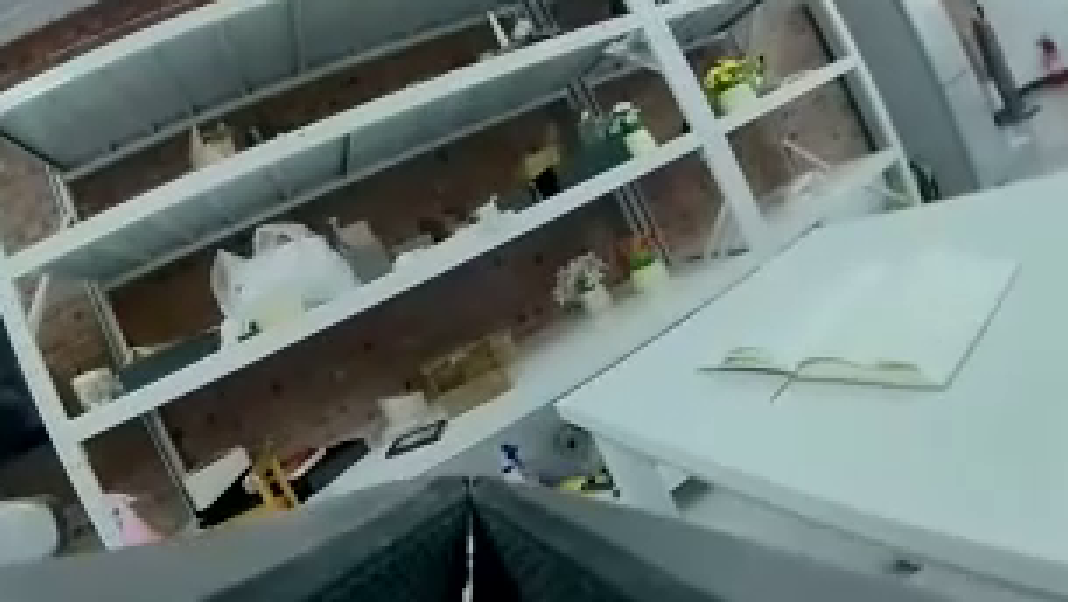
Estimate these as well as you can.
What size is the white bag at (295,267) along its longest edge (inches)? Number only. 12.2
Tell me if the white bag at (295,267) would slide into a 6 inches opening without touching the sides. No
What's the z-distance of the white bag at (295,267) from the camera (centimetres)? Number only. 125.2
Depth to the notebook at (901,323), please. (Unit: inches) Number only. 16.2
